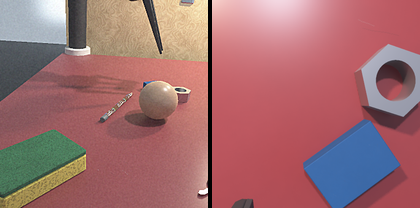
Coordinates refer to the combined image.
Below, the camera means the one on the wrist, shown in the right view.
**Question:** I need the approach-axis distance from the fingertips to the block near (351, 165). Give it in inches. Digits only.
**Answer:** 2.6

